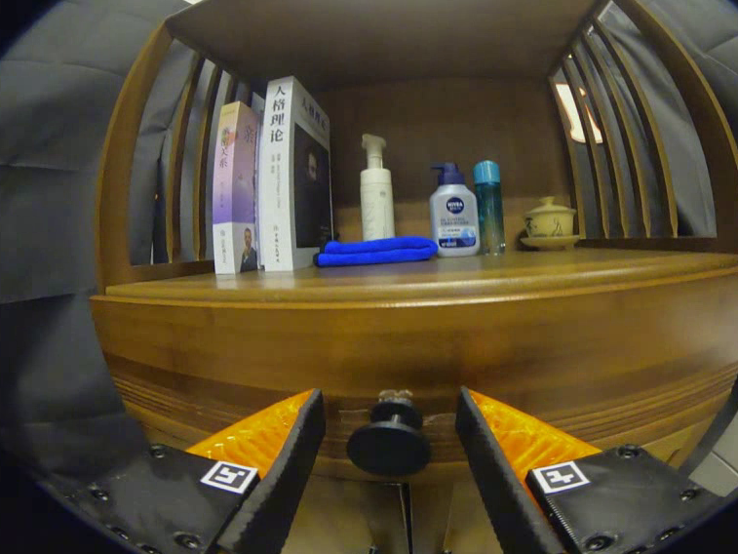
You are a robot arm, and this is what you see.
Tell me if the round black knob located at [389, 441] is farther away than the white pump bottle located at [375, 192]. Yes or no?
no

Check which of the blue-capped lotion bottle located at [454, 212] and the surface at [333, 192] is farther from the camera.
The surface at [333, 192] is the more distant one.

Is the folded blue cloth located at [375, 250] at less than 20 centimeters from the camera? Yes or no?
no

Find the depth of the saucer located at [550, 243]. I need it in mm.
377 millimeters.

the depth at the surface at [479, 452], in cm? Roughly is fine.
10 centimeters.

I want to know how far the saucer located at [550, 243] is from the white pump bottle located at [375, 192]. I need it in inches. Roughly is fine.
Close to 10 inches.

